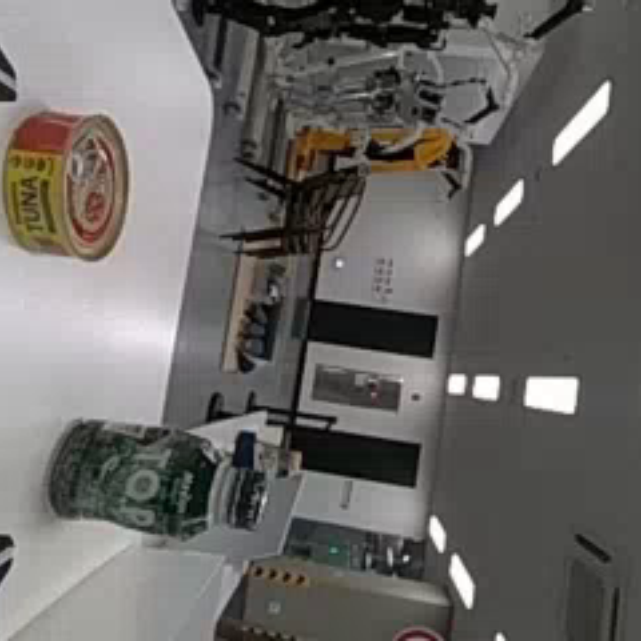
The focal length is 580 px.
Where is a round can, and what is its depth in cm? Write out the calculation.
Position in the image: (65, 174)
Opposite edges: (62, 256), (70, 114)
Size in the image = sqrt((70 - 62)^2 + (256 - 114)^2) = 142 px
True size: about 6.9 cm
Distance = focal length * true size / size in the image = 580 * 6.9 / 142 = 28.2 cm
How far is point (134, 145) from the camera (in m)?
0.43
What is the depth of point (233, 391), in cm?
520.0
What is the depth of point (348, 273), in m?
9.94
